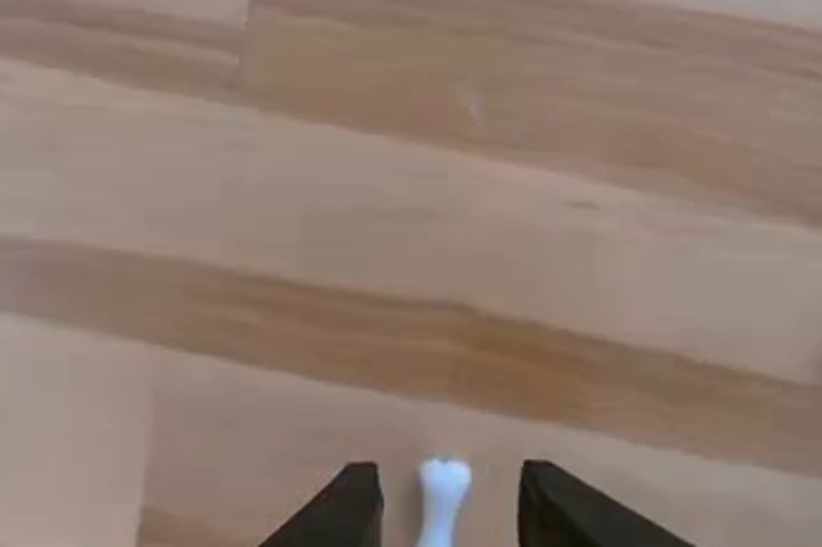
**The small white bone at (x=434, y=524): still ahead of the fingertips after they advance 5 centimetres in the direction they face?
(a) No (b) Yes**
(a) No

